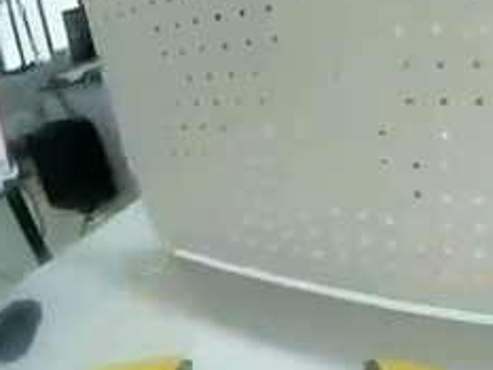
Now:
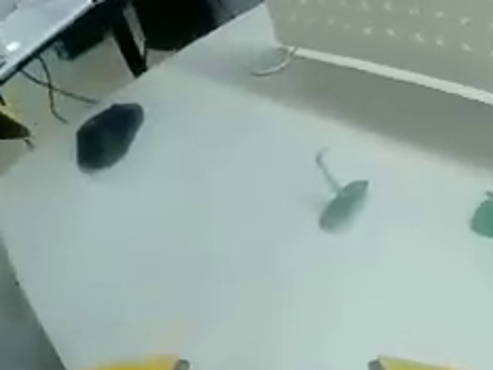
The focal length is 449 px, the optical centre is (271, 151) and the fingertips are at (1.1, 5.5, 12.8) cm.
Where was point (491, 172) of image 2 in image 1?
[349, 366]
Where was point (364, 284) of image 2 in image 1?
out of view
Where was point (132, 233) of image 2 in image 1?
out of view
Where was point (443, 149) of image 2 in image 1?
[305, 347]
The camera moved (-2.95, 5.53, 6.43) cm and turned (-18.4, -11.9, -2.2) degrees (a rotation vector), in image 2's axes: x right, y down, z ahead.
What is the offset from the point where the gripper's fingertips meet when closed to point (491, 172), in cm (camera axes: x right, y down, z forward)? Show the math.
Same point in image 1: (349, 366)
Lens distortion: too large to triangulate
Estimated depth ~ 29.8 cm
Right of the camera ~ 16.0 cm
Down from the camera ~ 1.5 cm
From the fingertips = (right, down, depth) - fingertips = (16.0, 1.5, 29.8) - (1.1, 5.5, 12.8) = (14.9, -4.0, 17.0) cm
Between the fingers? no
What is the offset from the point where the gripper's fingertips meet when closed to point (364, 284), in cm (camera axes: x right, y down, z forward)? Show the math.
Same point in image 1: out of view, so can't triangulate
Estimated depth ~ 25.8 cm
Right of the camera ~ 5.6 cm
Down from the camera ~ 8.0 cm
From the fingertips = (right, down, depth) - fingertips = (5.6, 8.0, 25.8) - (1.1, 5.5, 12.8) = (4.5, 2.5, 13.0) cm
Between the fingers? no
